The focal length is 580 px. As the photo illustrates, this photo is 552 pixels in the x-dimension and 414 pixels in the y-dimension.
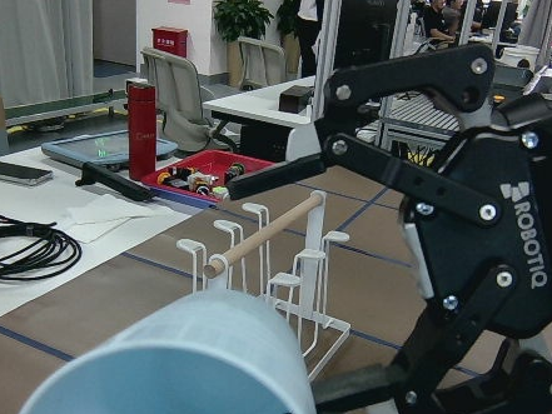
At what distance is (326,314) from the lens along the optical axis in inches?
30.47

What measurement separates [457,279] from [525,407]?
2.24 inches

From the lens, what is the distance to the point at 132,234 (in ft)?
3.673

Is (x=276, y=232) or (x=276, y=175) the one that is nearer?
(x=276, y=175)

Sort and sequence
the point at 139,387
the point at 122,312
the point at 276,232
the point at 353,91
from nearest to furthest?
the point at 139,387, the point at 353,91, the point at 276,232, the point at 122,312

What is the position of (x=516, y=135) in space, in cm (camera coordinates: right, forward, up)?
(8.6, 20.9, 2.5)

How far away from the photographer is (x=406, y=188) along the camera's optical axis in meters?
0.207

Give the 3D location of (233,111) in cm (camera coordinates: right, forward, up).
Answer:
(-16.1, 222.5, 35.9)

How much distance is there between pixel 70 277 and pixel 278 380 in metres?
0.885

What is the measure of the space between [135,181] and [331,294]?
2.391 feet

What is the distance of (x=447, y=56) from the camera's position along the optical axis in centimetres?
20.5

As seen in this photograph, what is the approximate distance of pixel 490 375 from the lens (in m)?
0.233

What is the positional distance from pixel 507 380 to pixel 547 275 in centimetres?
4.6

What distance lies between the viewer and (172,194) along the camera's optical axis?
126.7cm

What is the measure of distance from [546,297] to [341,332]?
53.9 centimetres

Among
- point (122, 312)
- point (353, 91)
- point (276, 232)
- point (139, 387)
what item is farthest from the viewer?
point (122, 312)

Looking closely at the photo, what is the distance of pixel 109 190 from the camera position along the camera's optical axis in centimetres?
131.6

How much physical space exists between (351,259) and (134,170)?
0.666 m

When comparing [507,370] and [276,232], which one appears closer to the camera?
[507,370]

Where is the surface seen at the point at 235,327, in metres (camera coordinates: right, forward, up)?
(-0.011, 0.163, -0.034)

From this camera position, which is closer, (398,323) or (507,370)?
(507,370)

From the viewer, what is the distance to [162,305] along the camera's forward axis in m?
0.756

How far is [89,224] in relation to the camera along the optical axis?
3.739 ft
